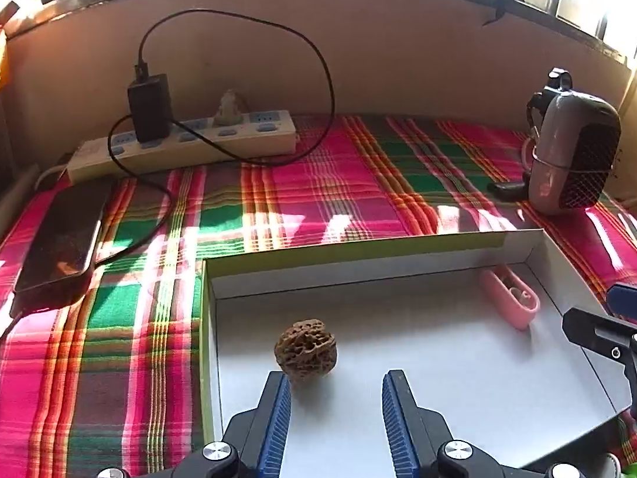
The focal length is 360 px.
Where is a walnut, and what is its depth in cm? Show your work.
Position in the image: (304, 350)
Edges: (274, 353), (335, 344)
Size in pixels = √((335 - 274)² + (353 - 344)²) = 62 px
Real size ≈ 3.0 cm
Distance from the camera = focal length · real size / size in pixels = 360 · 3.0 / 62 = 17.4 cm
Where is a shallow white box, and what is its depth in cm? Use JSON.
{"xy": [408, 305], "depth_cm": 22.4}
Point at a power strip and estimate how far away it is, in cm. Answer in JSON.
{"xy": [264, 133], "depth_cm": 33.6}
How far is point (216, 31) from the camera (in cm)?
33.6
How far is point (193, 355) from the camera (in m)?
0.190
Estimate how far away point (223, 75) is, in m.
0.380
